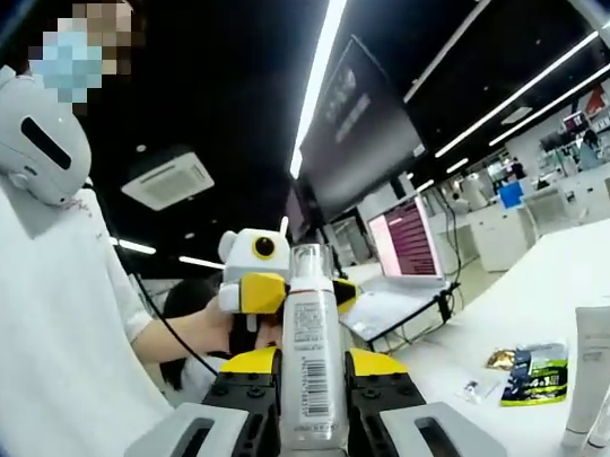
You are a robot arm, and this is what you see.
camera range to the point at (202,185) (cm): 282.2
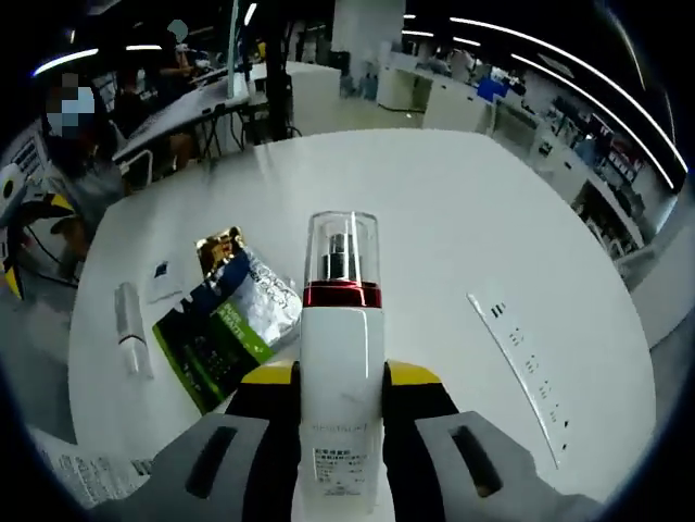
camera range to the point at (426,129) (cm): 55.5
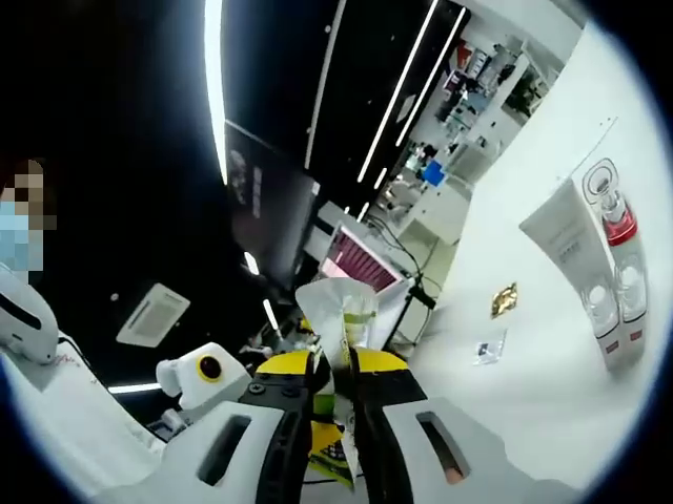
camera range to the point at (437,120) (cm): 427.0
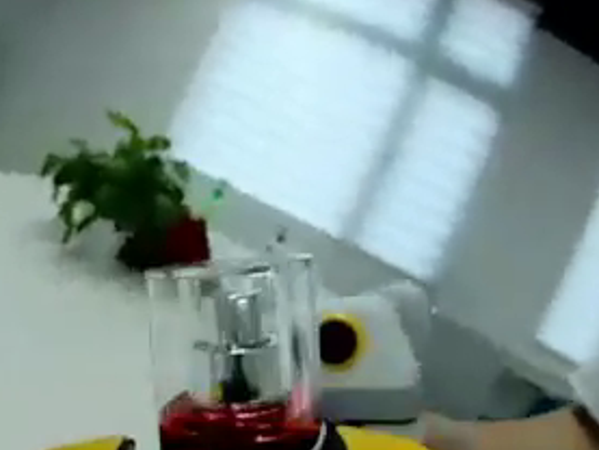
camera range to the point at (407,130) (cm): 248.4
